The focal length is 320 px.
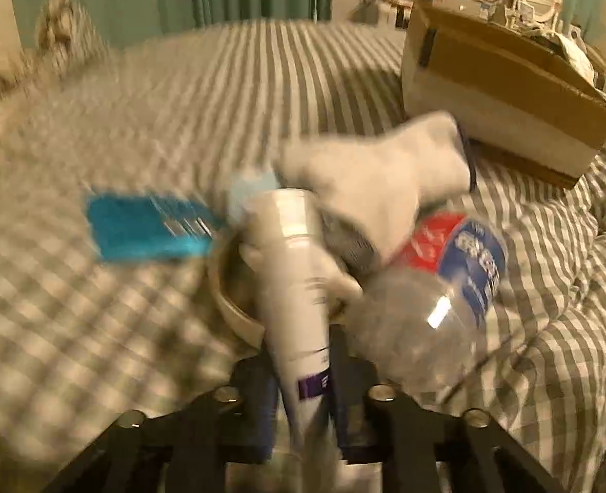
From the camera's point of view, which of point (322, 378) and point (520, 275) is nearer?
point (322, 378)

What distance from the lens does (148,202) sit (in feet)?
0.640

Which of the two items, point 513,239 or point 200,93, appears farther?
point 200,93

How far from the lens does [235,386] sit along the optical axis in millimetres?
83

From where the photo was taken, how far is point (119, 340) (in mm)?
125

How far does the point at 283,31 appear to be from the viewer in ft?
1.498

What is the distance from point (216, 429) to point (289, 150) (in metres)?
0.133

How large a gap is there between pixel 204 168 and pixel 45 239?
15.2 cm

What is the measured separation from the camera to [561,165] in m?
0.226

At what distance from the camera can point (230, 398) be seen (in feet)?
0.247

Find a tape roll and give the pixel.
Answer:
[231,293]

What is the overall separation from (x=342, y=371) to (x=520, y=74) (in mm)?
256

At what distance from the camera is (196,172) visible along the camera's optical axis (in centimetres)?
25.2

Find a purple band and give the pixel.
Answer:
[312,387]

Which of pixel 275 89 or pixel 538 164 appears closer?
pixel 538 164

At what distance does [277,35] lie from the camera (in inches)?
17.60

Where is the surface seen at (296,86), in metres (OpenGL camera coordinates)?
(-0.007, 0.186, -0.334)

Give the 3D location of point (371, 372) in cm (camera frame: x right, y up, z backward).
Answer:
(2.1, -3.8, -8.9)

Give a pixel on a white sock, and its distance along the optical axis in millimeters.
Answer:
(380,175), 148 millimeters

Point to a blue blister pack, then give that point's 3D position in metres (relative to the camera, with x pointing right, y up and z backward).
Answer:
[144,227], at (-0.096, 0.012, -0.174)

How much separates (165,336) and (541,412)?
7.61 inches
